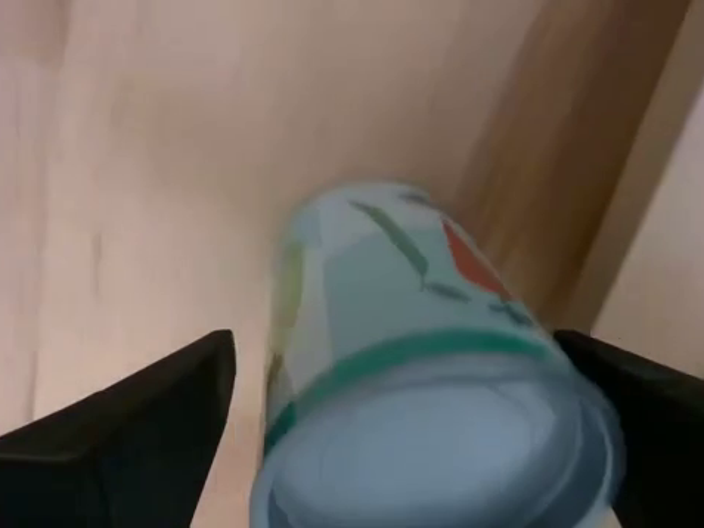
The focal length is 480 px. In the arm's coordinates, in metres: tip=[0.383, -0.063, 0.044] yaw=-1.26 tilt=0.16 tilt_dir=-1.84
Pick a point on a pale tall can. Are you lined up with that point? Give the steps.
Pale tall can: at (403, 366)
Where the gripper would land: (401, 347)
Gap right in the picture: about -0.006 m
Gap up in the picture: about 0.017 m (measured in the arm's xy plane; from this camera angle, the point appears below the landing spot)
Picture right, in the arm's axes = (cos(yaw), sin(yaw)) = (cos(-1.26), sin(-1.26)) = (0.306, -0.952)
Picture up, in the arm's axes = (-sin(yaw), cos(yaw)) = (0.952, 0.306)
Move = gap right * picture right + gap up * picture up = -0.006 * (0.306, -0.952) + 0.017 * (0.952, 0.306) = (0.014, 0.011) m
Target = tip + move = (0.383, -0.063) + (0.014, 0.011) = (0.397, -0.052) m
Length of the move = sqrt(0.014^2 + 0.011^2) = 0.018 m
Lined up (within 0.02 m)? 0.018 < 0.02, so yes
